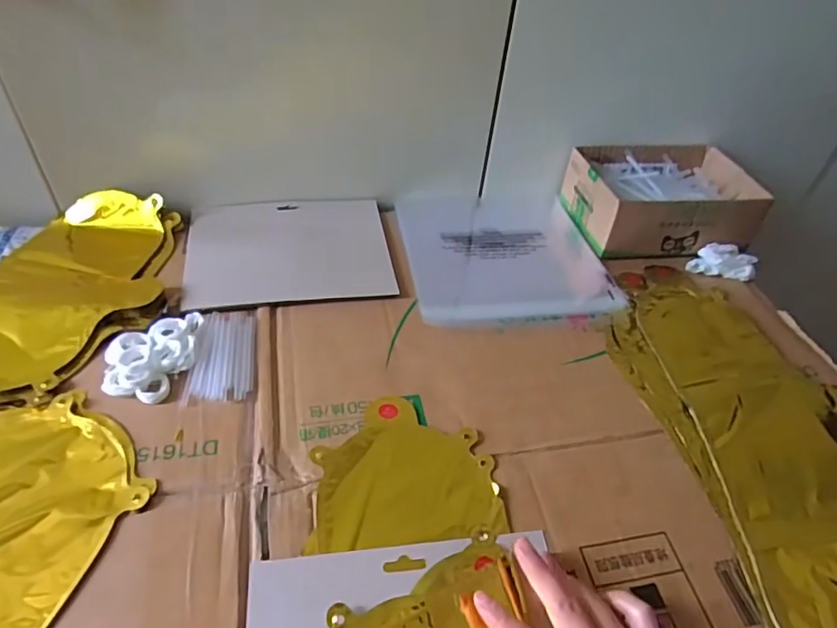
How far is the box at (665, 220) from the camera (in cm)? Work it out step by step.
Edge pixels: (560, 201), (773, 198)
Real span ~ 23.9 cm
Apparent span = sqrt((773 - 560)**2 + (201 - 198)**2) = 213 px
Focal length ~ 570 px
Depth = focal length * real span / apparent span = 570 * 23.9 / 213 = 64.0 cm
